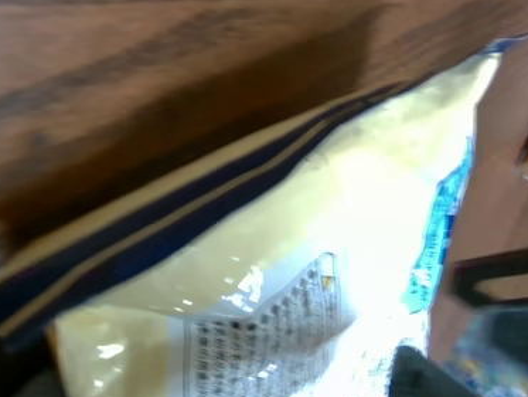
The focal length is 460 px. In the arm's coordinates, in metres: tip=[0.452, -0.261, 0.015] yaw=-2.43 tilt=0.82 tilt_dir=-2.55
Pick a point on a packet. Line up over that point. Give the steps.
Packet: at (289, 322)
Spot straight below the gripper: (213, 370)
Error right in the picture ~ 0.018 m
Error up in the picture ~ 0.006 m
Picture right, in the arm's axes = (cos(yaw), sin(yaw)) = (cos(-2.43), sin(-2.43)) = (-0.757, -0.653)
Picture up, in the arm's axes = (-sin(yaw), cos(yaw)) = (0.653, -0.757)
Move = error right * picture right + error up * picture up = 0.018 * (-0.757, -0.653) + 0.006 * (0.653, -0.757) = (-0.010, -0.016) m
Target = tip + move = (0.452, -0.261) + (-0.010, -0.016) = (0.442, -0.277) m
Length of the move = sqrt((-0.010)**2 + (-0.016)**2) = 0.019 m
Already lined up (within 0.02 m)? 0.019 < 0.02, so yes
